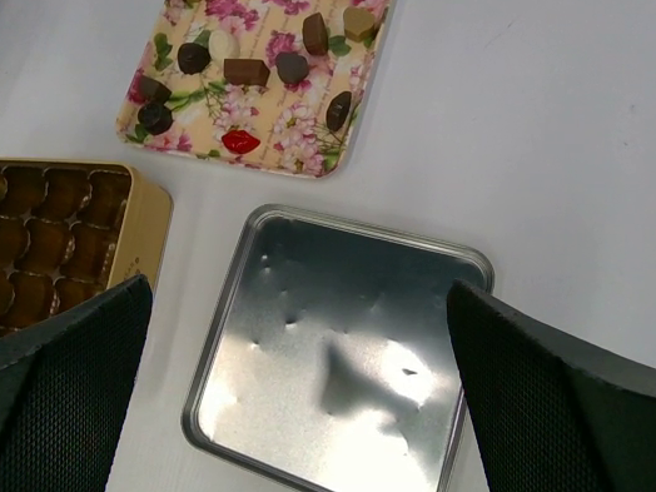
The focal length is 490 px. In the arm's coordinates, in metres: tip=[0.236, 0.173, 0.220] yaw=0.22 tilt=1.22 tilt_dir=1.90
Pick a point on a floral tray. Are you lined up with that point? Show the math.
Floral tray: pixel (263, 8)
Going straight down, the gripper lands at: (384, 353)
Gap right in the image ≈ -0.093 m
Gap up in the image ≈ 0.304 m
Image right, in the arm's axes = (cos(yaw), sin(yaw)) = (cos(0.22), sin(0.22)) = (0.976, 0.218)
Image up, in the arm's axes = (-sin(yaw), cos(yaw)) = (-0.218, 0.976)
Move = gap right × image right + gap up × image up = -0.093 × (0.976, 0.218) + 0.304 × (-0.218, 0.976) = (-0.157, 0.276) m
New position = tip + move = (0.236, 0.173) + (-0.157, 0.276) = (0.079, 0.449) m
Distance to move = √((-0.157)² + 0.276²) = 0.318 m
Lined up (within 0.02 m)? 0.318 ≥ 0.02, so no
